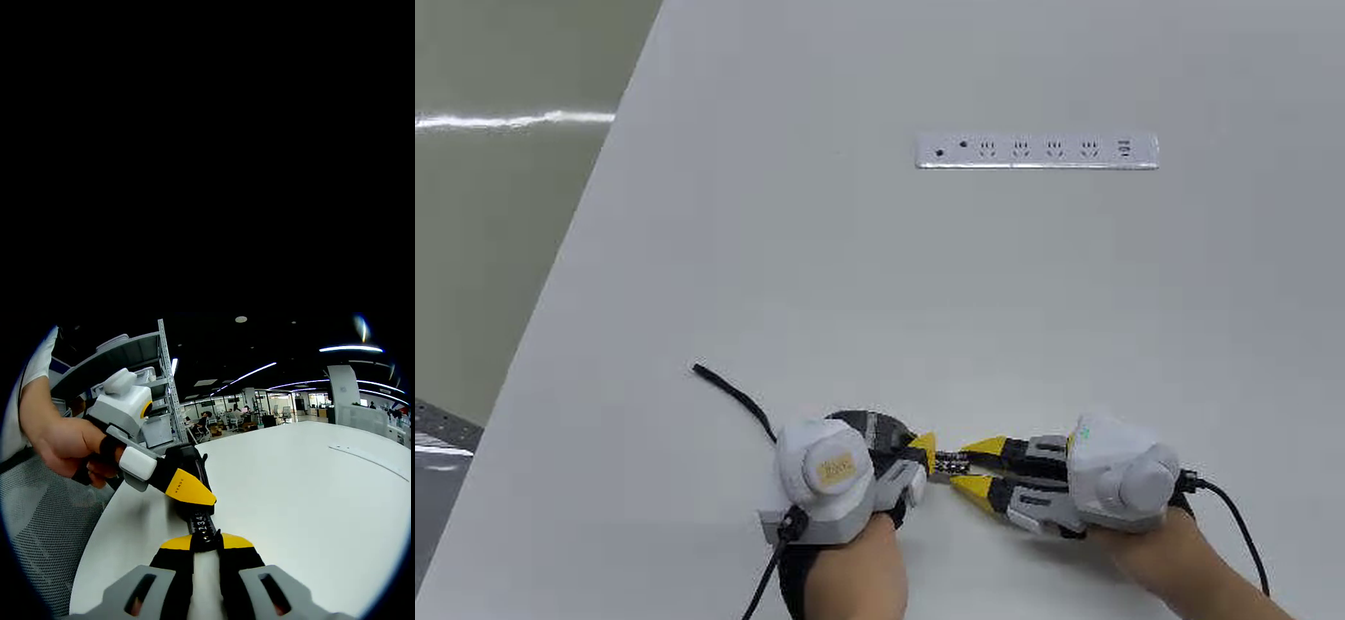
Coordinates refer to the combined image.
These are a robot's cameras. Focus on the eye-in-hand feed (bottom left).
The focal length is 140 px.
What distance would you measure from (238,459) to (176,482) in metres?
0.222

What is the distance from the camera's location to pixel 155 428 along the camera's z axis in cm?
109.6

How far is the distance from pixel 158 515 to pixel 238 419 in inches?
188.71

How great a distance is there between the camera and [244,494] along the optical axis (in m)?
0.187

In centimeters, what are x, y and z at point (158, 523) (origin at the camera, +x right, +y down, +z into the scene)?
(-6.7, 7.1, 16.5)

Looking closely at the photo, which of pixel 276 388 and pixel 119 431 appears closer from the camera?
pixel 119 431

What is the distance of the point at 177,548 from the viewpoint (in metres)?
0.080

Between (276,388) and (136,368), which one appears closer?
(136,368)

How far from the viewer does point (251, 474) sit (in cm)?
23.6

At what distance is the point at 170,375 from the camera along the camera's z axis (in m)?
0.817

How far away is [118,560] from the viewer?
0.106 metres

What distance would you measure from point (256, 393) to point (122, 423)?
244.86 inches

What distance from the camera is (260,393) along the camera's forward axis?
4913 mm

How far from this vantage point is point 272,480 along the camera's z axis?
0.200 metres

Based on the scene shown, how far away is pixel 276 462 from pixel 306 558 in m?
0.213

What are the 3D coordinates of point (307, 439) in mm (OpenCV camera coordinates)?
(332, -105, 358)

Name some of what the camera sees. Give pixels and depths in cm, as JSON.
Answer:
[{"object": "blade", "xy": [202, 526], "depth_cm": 12.5}]

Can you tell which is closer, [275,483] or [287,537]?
[287,537]
